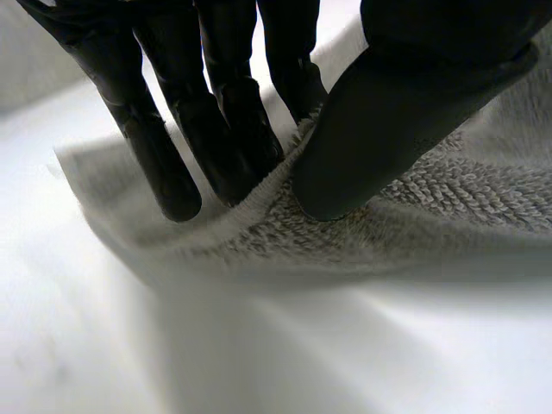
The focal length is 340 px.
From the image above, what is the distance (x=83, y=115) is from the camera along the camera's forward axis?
53.3 centimetres

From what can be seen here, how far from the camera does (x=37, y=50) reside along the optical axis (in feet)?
1.846

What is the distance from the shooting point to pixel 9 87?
55.6cm

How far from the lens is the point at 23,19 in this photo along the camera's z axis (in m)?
0.539

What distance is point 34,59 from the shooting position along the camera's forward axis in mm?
565
